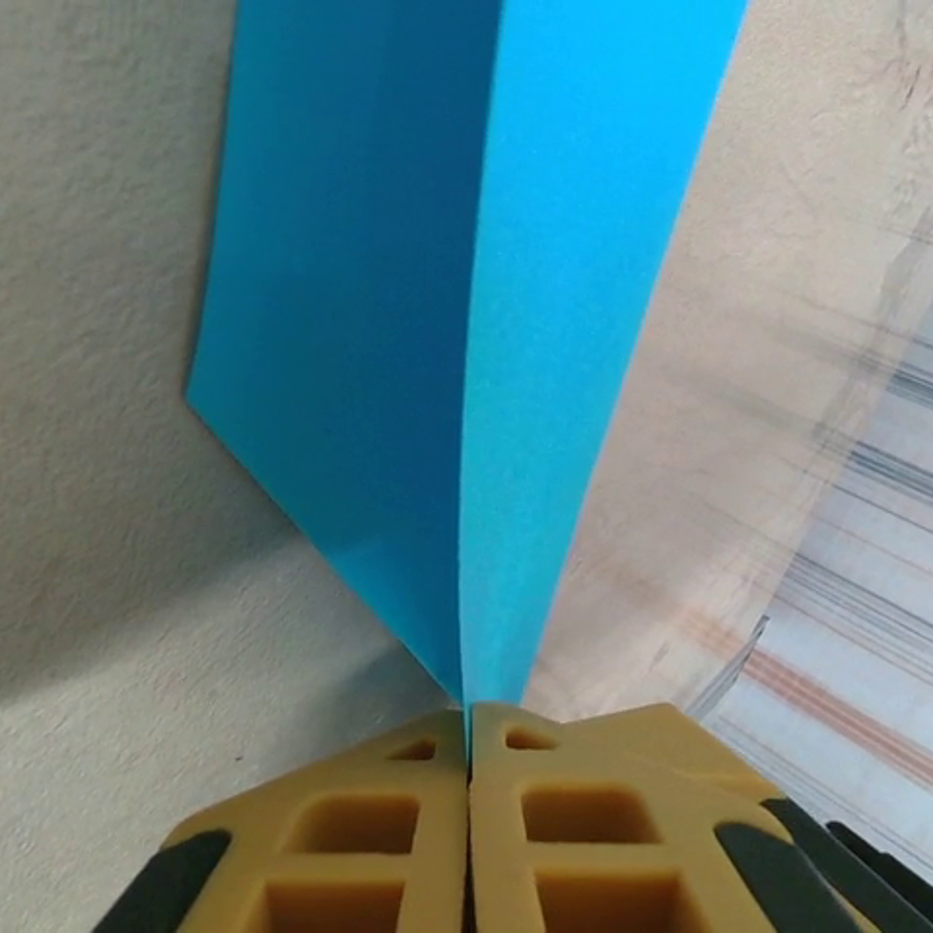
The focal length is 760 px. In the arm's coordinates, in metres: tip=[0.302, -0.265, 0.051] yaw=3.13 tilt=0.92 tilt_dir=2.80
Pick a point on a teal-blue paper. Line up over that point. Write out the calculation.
Teal-blue paper: at (455, 175)
Where the gripper would land: (279, 596)
Gap right in the image ≈ 0.010 m
Gap up in the image ≈ 0.064 m
Image right, in the arm's axes = (cos(yaw), sin(yaw)) = (cos(3.13), sin(3.13)) = (-1.000, 0.012)
Image up, in the arm's axes = (-sin(yaw), cos(yaw)) = (-0.012, -1.000)
Move = gap right * image right + gap up * image up = 0.010 * (-1.000, 0.012) + 0.064 * (-0.012, -1.000) = (-0.011, -0.064) m
Target = tip + move = (0.302, -0.265) + (-0.011, -0.064) = (0.291, -0.329) m
Distance to move = sqrt((-0.011)^2 + (-0.064)^2) = 0.065 m
Lined up before moving (within 0.02 m)? 0.065 >= 0.02, so no
